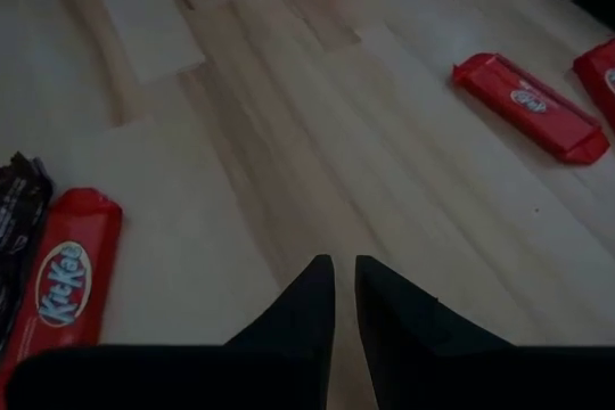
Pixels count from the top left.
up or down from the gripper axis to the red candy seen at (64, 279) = Down.
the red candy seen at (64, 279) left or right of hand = Left.
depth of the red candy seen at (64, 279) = 16 centimeters.
